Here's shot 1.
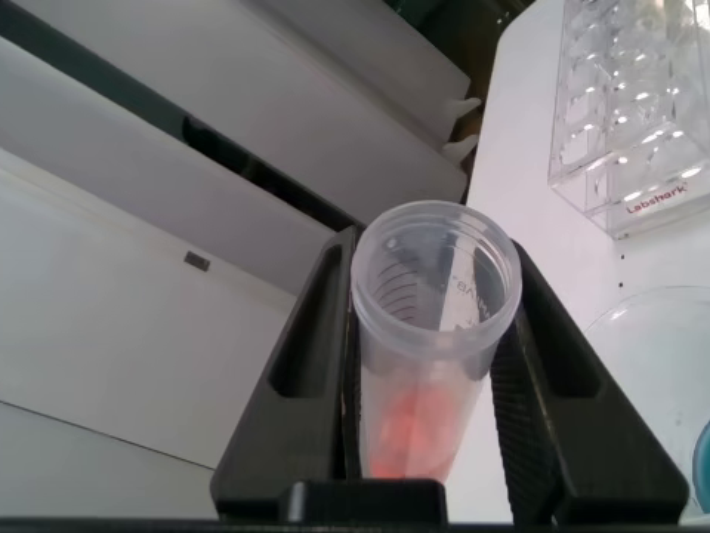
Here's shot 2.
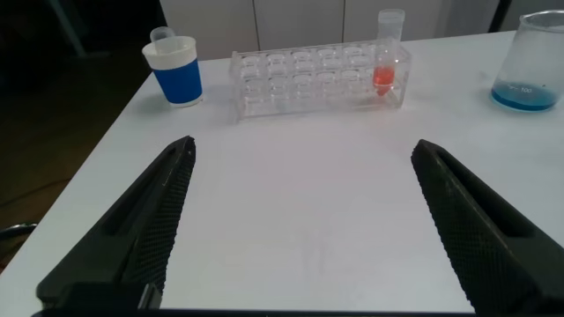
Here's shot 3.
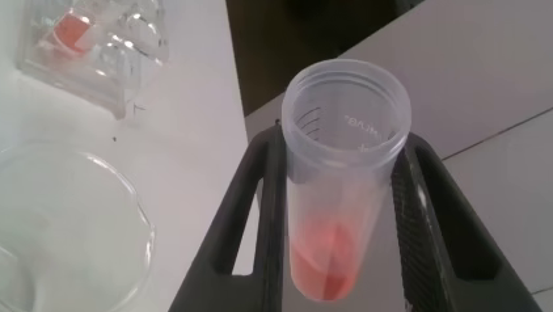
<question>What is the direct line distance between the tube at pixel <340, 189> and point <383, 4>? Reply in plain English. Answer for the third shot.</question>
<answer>Estimated: 306.2 centimeters.</answer>
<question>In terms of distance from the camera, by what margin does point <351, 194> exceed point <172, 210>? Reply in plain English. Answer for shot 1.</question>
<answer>by 58.6 centimeters</answer>
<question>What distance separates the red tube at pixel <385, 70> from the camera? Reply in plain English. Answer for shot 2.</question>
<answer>I'd estimate 37.4 centimeters.</answer>
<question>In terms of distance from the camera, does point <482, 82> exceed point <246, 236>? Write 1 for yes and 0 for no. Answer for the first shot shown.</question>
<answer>1</answer>
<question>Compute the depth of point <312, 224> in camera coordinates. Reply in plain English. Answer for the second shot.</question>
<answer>It's roughly 27.0 centimeters from the lens.</answer>
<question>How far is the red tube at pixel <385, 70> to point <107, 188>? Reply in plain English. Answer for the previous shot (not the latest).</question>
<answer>Straight line: 37.7 centimeters.</answer>
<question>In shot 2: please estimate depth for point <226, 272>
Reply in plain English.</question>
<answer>Approximately 24.3 centimeters.</answer>
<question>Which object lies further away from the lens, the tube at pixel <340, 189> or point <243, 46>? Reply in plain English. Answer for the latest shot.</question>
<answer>The more distant is point <243, 46>.</answer>
